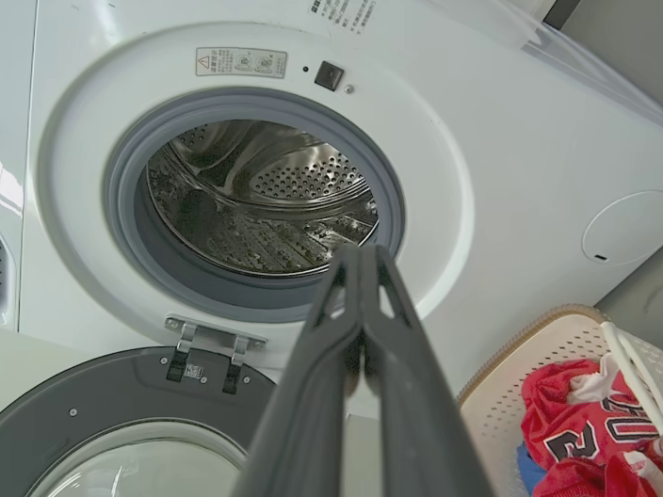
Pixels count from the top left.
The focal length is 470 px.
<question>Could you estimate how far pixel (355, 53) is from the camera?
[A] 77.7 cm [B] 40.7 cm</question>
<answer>B</answer>
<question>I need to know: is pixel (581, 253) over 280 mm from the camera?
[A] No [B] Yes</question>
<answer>B</answer>
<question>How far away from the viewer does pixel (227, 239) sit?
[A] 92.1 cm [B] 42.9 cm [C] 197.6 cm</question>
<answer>A</answer>
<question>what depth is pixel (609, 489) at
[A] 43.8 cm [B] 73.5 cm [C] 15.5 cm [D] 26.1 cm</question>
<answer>A</answer>
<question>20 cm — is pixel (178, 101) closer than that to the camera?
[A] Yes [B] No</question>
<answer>B</answer>
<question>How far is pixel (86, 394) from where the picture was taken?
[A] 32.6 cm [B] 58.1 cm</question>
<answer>B</answer>
